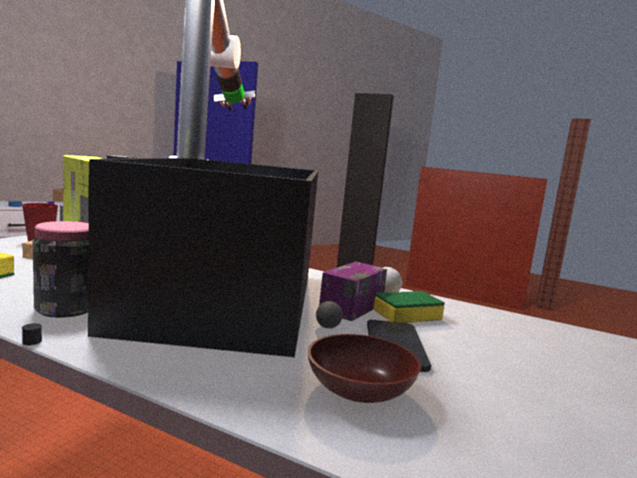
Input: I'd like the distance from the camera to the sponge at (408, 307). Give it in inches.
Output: 28.5 inches
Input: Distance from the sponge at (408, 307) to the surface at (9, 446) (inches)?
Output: 54.8 inches
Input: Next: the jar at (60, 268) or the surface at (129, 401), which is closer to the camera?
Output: the surface at (129, 401)
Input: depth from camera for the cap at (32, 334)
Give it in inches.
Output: 20.8 inches
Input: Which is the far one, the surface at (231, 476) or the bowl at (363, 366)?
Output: the surface at (231, 476)
